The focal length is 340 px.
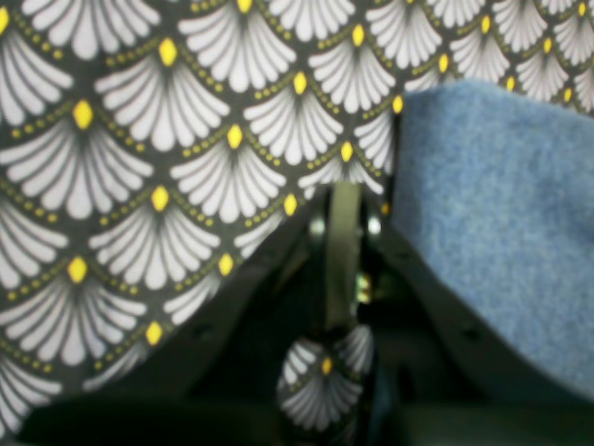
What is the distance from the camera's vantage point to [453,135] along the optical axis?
0.374 ft

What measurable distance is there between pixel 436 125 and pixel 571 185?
6.5cm

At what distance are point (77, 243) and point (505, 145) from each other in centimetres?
14.4

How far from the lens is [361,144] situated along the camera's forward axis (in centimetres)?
12.4

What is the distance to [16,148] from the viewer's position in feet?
0.31

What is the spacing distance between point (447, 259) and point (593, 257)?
0.08m

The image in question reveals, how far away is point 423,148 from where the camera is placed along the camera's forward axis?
0.387 ft

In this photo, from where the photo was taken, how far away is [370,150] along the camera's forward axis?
0.12m

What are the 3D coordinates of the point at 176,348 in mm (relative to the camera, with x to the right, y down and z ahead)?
(-21, 23, 63)

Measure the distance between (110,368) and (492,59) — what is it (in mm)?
189

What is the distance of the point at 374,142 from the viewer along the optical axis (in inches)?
4.95

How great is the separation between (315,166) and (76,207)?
0.07 meters

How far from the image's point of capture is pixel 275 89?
0.364ft

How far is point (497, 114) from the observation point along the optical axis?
11.6 cm

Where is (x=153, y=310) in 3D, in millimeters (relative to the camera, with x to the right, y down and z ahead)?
(-43, 26, 107)

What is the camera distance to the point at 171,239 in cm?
10.6

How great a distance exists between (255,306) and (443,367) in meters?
0.04

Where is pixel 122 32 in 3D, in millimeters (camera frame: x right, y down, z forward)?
(-46, -51, 97)
